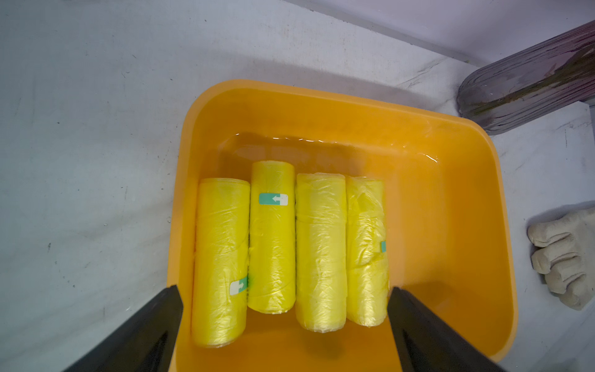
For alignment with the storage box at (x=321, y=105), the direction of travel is right.
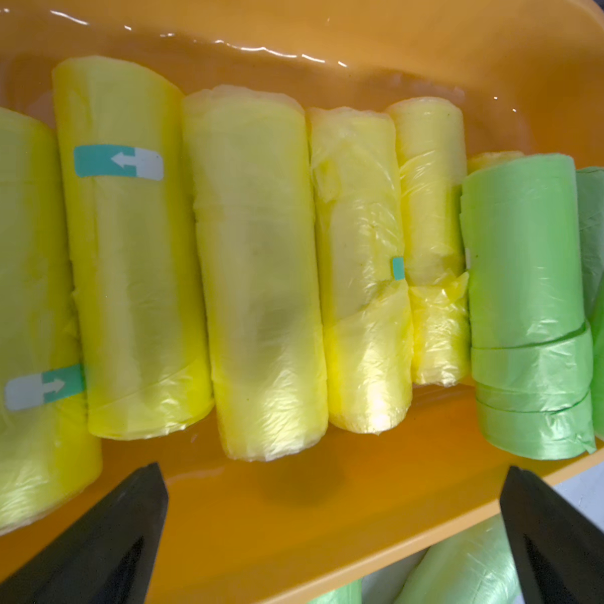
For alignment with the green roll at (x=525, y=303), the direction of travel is right.
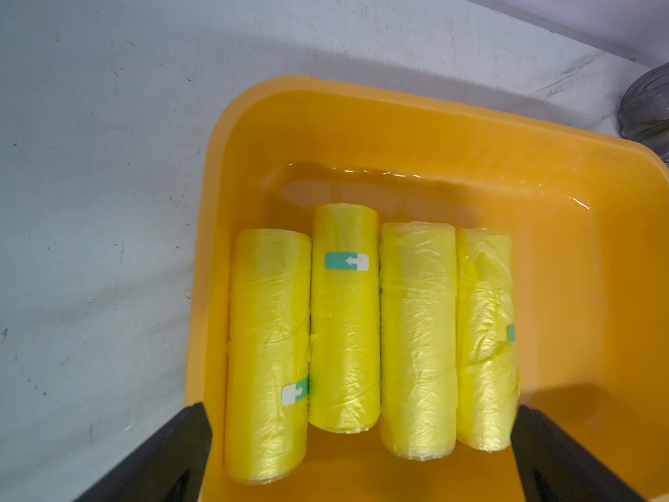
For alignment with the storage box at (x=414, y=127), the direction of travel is right.
